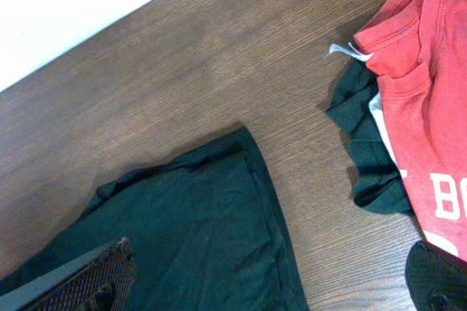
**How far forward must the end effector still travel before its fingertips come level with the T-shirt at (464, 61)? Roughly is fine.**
Close to 207 millimetres.

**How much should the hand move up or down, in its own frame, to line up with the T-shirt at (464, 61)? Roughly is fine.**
Looks like 32 millimetres up.

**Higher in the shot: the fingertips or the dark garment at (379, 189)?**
In the shot, the dark garment at (379, 189) appears higher than the fingertips.

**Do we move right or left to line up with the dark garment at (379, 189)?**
Confirmed: right.

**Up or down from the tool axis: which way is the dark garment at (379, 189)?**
You'd move down.

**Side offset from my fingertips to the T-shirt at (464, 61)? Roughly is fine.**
Best guess: 178 millimetres to the right.

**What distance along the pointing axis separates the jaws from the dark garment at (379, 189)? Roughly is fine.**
Still 177 millimetres.

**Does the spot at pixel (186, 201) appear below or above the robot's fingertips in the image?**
In the image, the spot at pixel (186, 201) is above the robot's fingertips.

